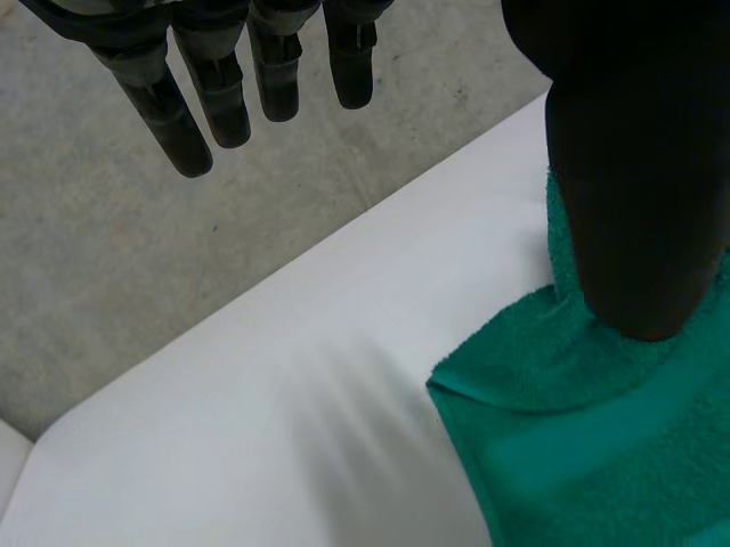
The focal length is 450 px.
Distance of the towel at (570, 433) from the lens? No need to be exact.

25 centimetres

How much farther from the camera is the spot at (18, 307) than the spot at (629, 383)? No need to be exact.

28 centimetres

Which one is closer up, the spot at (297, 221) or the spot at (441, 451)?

The spot at (441, 451)

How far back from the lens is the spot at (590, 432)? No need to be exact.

25 centimetres

